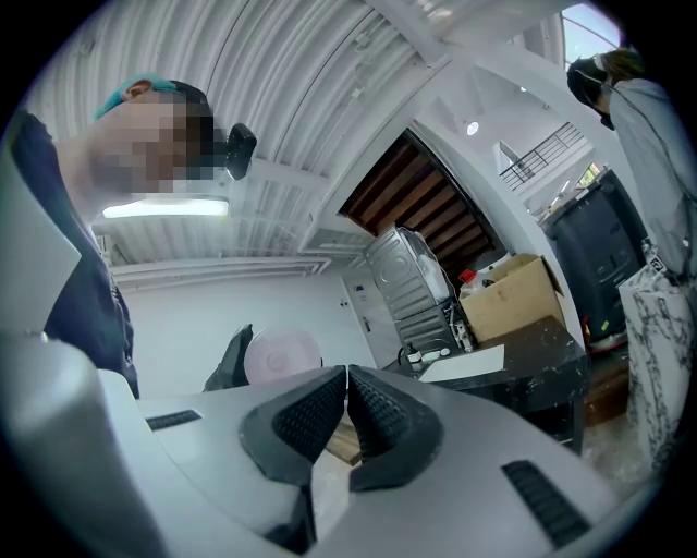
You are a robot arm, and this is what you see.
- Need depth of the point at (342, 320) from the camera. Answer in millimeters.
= 2981
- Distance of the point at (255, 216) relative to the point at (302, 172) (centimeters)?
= 80.6
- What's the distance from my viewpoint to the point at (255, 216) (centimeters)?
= 179.9
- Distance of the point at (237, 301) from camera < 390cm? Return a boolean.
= true
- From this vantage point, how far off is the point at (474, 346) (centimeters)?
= 80.2
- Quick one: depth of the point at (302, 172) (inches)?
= 59.0
